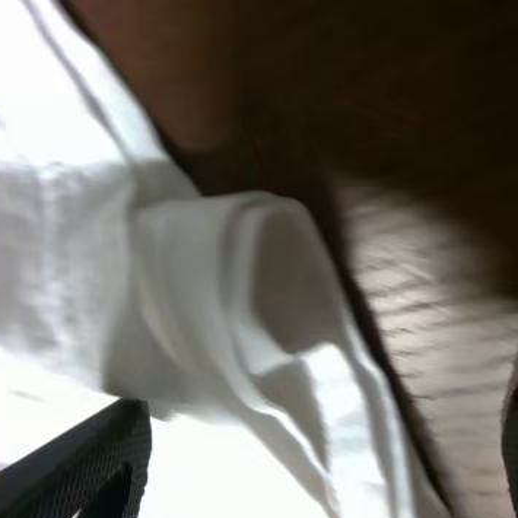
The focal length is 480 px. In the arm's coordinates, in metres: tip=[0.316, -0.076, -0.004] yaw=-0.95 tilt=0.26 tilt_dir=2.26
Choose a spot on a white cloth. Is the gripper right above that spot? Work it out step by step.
White cloth: pixel (72, 283)
Where the gripper would land: (337, 405)
Error right in the image ≈ -0.065 m
Error up in the image ≈ 0.019 m
Image right, in the arm's axes = (cos(yaw), sin(yaw)) = (cos(-0.95), sin(-0.95)) = (0.582, -0.813)
Image up, in the arm's axes = (-sin(yaw), cos(yaw)) = (0.813, 0.582)
Move = error right · image right + error up · image up = -0.065 · (0.582, -0.813) + 0.019 · (0.813, 0.582) = (-0.022, 0.064) m
New position = tip + move = (0.316, -0.076) + (-0.022, 0.064) = (0.294, -0.012) m
Length of the move = √((-0.022)² + 0.064²) = 0.068 m
Lined up (within 0.02 m)? 0.068 ≥ 0.02, so no
